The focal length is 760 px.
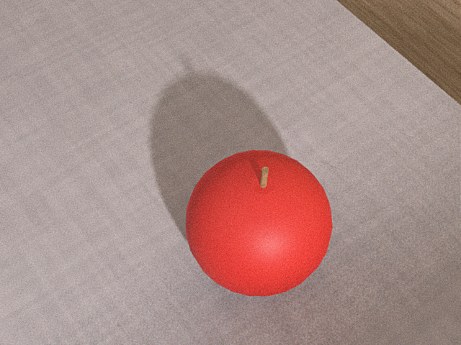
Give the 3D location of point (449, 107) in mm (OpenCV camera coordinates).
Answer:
(112, -33, 384)

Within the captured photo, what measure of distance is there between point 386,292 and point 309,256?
0.177ft

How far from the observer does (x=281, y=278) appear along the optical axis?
28.8cm

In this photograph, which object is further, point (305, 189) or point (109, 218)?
point (109, 218)

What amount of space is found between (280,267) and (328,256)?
5.4 centimetres

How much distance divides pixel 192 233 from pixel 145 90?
0.374 ft

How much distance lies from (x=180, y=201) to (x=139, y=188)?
0.80 inches

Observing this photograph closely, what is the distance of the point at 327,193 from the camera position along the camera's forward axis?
0.351 metres

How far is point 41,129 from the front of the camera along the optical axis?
1.205 feet

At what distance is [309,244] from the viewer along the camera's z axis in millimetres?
287

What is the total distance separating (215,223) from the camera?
0.935 feet

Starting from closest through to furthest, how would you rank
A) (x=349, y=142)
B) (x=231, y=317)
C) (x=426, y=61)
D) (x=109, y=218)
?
(x=231, y=317), (x=109, y=218), (x=349, y=142), (x=426, y=61)

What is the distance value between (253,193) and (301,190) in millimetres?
19

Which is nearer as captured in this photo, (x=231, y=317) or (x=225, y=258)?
(x=225, y=258)

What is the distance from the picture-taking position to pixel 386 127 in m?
0.375

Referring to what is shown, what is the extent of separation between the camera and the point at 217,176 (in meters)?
0.294

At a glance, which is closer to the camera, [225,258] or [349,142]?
[225,258]

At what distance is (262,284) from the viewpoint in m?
0.289

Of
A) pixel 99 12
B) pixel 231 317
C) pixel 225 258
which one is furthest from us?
pixel 99 12

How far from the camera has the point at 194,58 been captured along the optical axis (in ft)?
1.306

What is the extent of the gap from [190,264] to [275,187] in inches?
2.52

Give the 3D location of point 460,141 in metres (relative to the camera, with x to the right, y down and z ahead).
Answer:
(0.113, -0.015, 0.372)

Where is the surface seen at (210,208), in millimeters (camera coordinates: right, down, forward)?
(-8, 14, 287)
